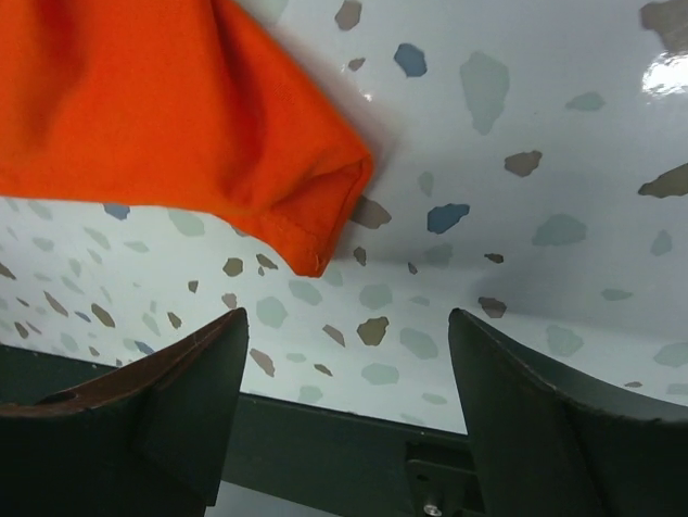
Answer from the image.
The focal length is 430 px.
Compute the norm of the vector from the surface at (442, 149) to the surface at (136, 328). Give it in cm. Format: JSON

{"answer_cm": 21.2}

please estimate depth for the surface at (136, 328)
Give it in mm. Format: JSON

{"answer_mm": 254}

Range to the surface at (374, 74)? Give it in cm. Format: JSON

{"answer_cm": 12.1}

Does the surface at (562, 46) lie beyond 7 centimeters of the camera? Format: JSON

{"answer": true}

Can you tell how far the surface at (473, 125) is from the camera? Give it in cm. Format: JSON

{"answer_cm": 11.9}

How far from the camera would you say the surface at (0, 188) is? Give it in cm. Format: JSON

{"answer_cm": 19.8}

